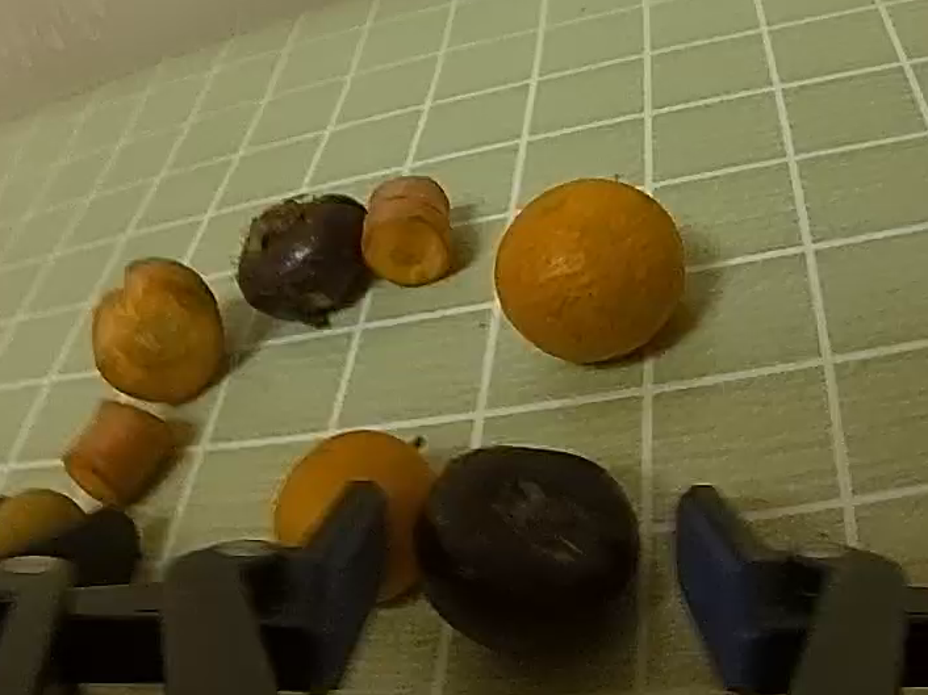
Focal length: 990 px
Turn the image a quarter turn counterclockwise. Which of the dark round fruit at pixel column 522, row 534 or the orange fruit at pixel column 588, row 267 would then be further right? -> the dark round fruit
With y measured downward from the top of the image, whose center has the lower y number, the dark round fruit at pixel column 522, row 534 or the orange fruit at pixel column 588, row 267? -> the orange fruit
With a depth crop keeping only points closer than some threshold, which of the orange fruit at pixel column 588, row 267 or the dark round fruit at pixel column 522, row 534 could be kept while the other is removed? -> the dark round fruit
